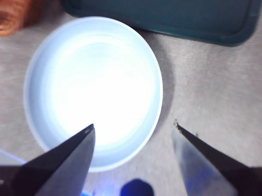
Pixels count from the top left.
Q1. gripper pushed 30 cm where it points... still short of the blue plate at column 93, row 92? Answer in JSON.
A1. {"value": false}

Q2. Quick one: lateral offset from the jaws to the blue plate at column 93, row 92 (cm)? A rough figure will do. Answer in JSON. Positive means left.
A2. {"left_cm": 6}

